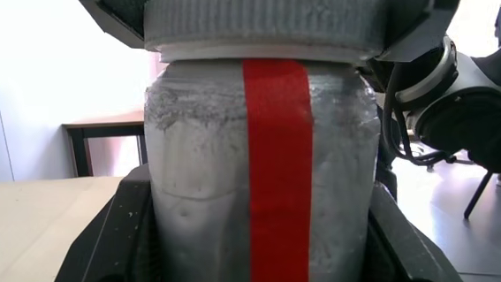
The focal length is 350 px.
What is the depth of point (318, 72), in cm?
6.1
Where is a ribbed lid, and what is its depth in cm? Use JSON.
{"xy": [261, 15], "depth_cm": 5.6}
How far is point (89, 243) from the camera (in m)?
0.063
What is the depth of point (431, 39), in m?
0.064
